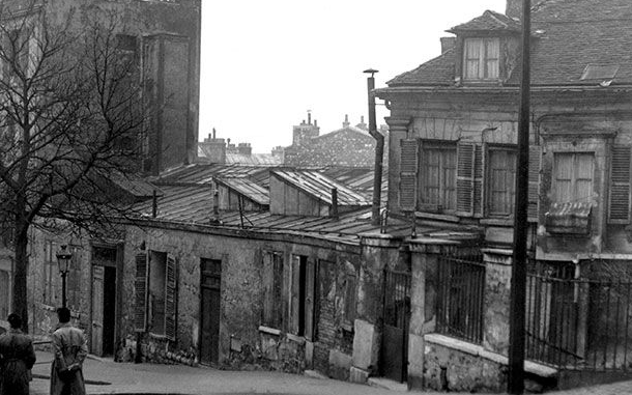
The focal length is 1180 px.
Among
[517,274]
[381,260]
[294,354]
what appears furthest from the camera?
[294,354]

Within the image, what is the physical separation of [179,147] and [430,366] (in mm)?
23509

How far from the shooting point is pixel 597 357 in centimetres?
1544

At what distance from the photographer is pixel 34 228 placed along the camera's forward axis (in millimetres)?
35075

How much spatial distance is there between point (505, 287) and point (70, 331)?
5.68m

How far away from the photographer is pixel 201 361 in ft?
90.3

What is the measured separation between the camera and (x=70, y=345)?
14406mm

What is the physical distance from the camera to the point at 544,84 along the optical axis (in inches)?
968

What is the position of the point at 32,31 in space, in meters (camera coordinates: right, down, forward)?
(-6.98, -4.08, 29.10)

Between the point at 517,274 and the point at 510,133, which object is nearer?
the point at 517,274

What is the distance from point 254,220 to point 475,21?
6.81 m

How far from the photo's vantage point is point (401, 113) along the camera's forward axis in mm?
27258

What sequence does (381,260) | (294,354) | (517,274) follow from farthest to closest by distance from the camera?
(294,354), (381,260), (517,274)

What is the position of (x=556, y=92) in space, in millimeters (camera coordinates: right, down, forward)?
(5010, -2176, 24439)

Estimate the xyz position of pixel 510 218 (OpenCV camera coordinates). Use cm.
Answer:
(418, 45, 2531)

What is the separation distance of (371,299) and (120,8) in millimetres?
22336

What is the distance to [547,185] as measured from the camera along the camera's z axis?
25.1m

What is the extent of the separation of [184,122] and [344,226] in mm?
16091

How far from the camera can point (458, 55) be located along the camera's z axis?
86.3 feet

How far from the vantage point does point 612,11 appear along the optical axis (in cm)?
2679

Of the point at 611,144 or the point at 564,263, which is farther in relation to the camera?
the point at 611,144

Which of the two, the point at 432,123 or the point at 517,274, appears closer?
the point at 517,274

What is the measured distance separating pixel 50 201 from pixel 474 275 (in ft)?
42.2
